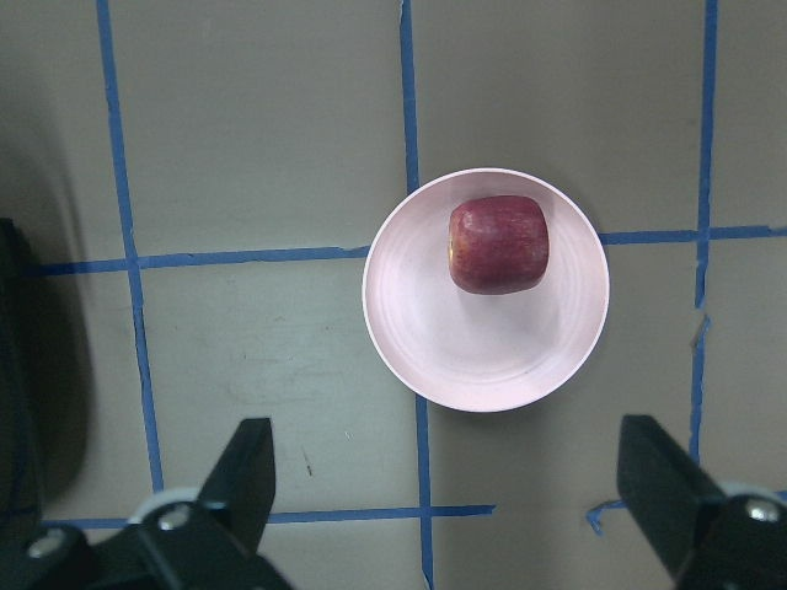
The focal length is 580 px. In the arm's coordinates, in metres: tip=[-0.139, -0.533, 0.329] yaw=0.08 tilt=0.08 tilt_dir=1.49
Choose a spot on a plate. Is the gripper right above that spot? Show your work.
Plate: pixel (474, 353)
Spot straight below the gripper: (421, 290)
Offset right in the image ≈ 0.043 m
Offset up in the image ≈ -0.054 m
Image right, in the arm's axes = (cos(yaw), sin(yaw)) = (cos(0.08), sin(0.08)) = (0.997, 0.080)
Image up, in the arm's axes = (-sin(yaw), cos(yaw)) = (-0.080, 0.997)
Move = offset right · image right + offset up · image up = 0.043 · (0.997, 0.080) + (-0.054) · (-0.080, 0.997) = (0.047, -0.050) m
Goal = tip + move = (-0.139, -0.533) + (0.047, -0.050) = (-0.092, -0.583) m
Distance to move = √(0.047² + (-0.050)²) = 0.069 m
Lined up (within 0.02 m)? 0.069 ≥ 0.02, so no
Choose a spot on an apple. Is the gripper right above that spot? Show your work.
Apple: pixel (498, 236)
Spot straight below the gripper: (421, 290)
Offset right in the image ≈ 0.051 m
Offset up in the image ≈ 0.046 m
Image right, in the arm's axes = (cos(yaw), sin(yaw)) = (cos(0.08), sin(0.08)) = (0.997, 0.080)
Image up, in the arm's axes = (-sin(yaw), cos(yaw)) = (-0.080, 0.997)
Move = offset right · image right + offset up · image up = 0.051 · (0.997, 0.080) + 0.046 · (-0.080, 0.997) = (0.047, 0.050) m
Goal = tip + move = (-0.139, -0.533) + (0.047, 0.050) = (-0.092, -0.483) m
Distance to move = √(0.047² + 0.050²) = 0.069 m
Lined up (within 0.02 m)? 0.069 ≥ 0.02, so no
